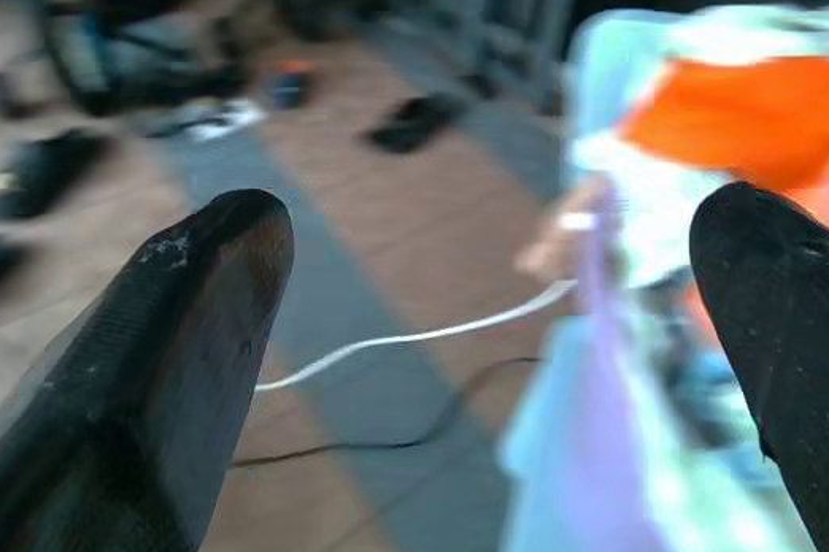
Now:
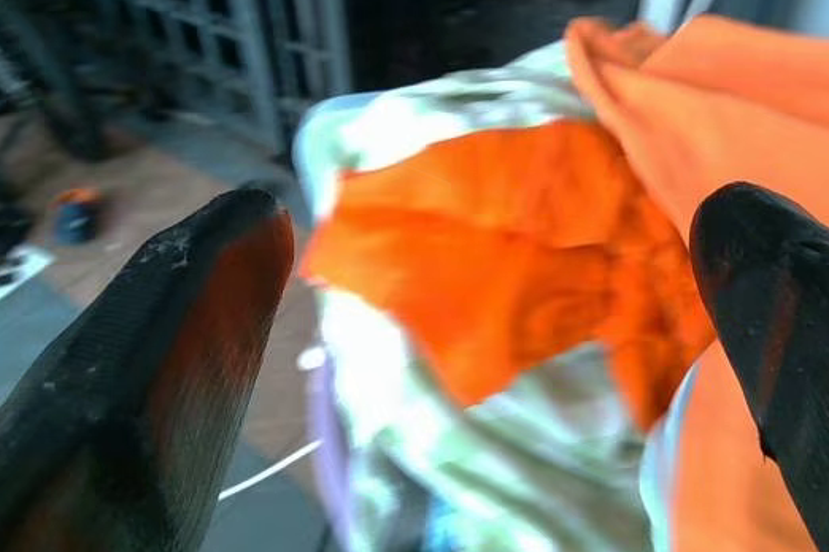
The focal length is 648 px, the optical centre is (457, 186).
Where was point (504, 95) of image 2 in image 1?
out of view
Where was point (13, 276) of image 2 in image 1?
[227, 121]
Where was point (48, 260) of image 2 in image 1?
[258, 115]
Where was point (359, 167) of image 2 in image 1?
[689, 58]
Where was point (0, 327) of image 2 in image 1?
[213, 160]
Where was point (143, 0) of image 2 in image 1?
out of view
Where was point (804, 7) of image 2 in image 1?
out of view
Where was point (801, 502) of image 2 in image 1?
on the gripper
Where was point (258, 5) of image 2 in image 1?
out of view
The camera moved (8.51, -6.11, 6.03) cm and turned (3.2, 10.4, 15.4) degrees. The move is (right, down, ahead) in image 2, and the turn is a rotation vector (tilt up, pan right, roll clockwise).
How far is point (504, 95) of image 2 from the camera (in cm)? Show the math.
In image 1: out of view, so can't triangulate
Estimated depth ≈ 31.9 cm
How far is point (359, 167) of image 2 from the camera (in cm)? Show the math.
In image 1: (689, 58)
Lens distortion: small
Without the rotation = (689, 58) rotated by (-3.2, -10.4, -15.4) degrees = (528, 61)
Parallax in x = 528 - 359 = 169 px
Pixels from centre = 528 - 457 = 71 px
Depth = (focal length × move right - pixels from centre × move ahead) / parallax = (648 × 8.51 - 71 × 6.03) / 169 = (5514.48 - 428.13) / 169 = 5086.35 / 169 = 30.1 cm
